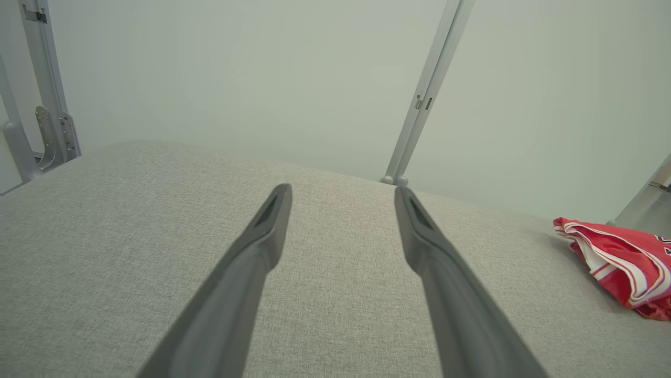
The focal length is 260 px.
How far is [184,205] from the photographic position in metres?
0.302

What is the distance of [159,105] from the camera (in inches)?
26.21

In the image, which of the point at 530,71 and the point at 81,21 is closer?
the point at 81,21

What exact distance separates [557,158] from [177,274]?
105.5 cm

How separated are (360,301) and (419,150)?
24.21 inches

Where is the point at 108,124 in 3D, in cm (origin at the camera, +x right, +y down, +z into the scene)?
(-63.2, -15.4, 67.9)

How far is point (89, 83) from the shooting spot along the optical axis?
628 mm

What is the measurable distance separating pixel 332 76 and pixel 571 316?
63.8 centimetres

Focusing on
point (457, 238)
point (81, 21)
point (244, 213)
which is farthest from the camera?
point (81, 21)

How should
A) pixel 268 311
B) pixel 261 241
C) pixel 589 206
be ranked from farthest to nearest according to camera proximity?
pixel 589 206, pixel 268 311, pixel 261 241

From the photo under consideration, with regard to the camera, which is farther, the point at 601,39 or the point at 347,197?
the point at 601,39

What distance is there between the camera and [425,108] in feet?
2.345

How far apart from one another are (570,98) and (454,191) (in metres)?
0.423

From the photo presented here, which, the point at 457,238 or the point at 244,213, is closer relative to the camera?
the point at 244,213

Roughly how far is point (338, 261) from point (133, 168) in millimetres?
310

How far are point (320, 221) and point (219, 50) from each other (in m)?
0.539

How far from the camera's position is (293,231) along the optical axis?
30.3cm

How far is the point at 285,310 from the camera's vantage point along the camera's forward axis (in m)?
0.222

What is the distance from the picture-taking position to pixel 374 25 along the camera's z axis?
2.007 feet

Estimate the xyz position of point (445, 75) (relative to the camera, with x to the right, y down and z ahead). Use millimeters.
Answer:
(289, -279, 679)

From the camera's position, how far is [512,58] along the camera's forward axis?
0.668 metres

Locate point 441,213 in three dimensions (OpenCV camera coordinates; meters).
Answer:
(0.174, 0.056, 0.424)

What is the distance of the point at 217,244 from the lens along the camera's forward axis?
263 millimetres
